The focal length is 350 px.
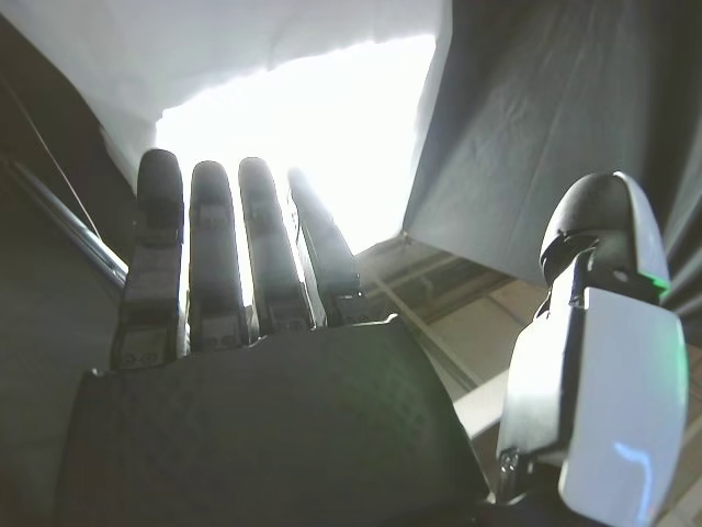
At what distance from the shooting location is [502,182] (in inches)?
33.07

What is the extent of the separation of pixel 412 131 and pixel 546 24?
12.12 inches

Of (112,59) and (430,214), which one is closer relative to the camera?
(112,59)

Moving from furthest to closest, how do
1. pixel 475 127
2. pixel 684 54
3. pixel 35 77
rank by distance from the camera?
pixel 475 127
pixel 684 54
pixel 35 77

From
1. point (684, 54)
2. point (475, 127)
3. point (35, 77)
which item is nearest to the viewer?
point (35, 77)

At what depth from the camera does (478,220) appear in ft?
3.08

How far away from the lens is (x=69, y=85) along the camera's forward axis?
1.298 feet

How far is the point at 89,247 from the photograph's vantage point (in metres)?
0.38

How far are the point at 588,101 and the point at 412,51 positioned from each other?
34.8cm

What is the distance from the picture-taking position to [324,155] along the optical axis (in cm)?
67.3

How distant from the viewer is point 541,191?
2.590ft

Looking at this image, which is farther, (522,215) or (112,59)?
(522,215)

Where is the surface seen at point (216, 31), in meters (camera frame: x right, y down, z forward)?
(-0.167, -0.307, 0.412)

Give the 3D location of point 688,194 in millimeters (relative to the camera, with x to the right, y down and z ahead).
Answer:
(613, -162, 605)

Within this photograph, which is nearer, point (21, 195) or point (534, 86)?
point (21, 195)

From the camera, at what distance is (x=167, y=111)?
0.45 metres

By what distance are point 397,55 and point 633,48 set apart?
1.304 ft

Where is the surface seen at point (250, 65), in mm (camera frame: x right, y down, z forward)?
(-139, -295, 463)

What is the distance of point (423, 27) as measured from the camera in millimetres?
585

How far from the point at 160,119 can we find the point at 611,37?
2.409 feet

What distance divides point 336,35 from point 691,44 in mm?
557

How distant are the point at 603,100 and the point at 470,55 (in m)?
0.27

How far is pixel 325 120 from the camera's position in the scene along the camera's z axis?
23.87 inches
